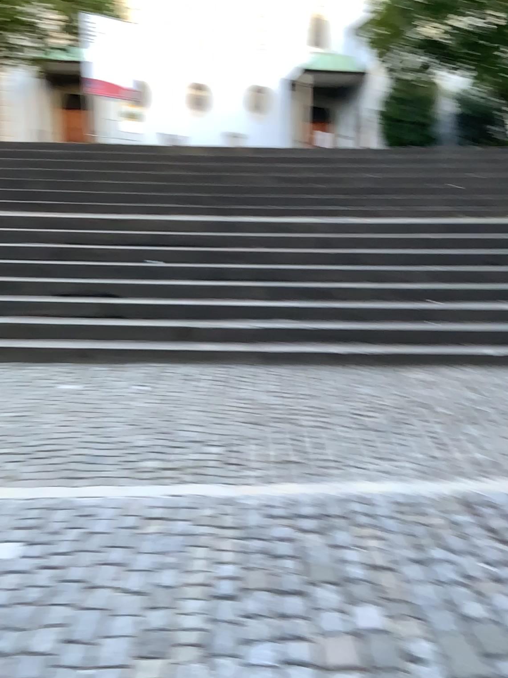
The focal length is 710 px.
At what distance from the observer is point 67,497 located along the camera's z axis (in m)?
3.40

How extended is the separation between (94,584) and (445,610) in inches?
48.6

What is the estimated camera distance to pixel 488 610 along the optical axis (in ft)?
7.75

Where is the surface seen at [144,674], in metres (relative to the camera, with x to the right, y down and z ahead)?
(-0.31, 0.97, 2.04)

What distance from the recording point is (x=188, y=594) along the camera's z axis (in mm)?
2489

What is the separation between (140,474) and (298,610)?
1567 mm

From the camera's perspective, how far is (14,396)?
5007 millimetres

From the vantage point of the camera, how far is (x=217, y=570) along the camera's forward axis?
267 cm

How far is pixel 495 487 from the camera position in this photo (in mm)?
3520

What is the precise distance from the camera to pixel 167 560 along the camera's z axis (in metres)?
2.75

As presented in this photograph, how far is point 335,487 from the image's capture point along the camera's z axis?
11.6ft

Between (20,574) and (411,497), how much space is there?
1.79 meters

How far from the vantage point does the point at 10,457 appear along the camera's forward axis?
3966mm

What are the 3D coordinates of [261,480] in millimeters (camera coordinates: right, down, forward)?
(38, 730, 3636)

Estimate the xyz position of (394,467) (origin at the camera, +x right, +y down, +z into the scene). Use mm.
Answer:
(765, 699, 3821)
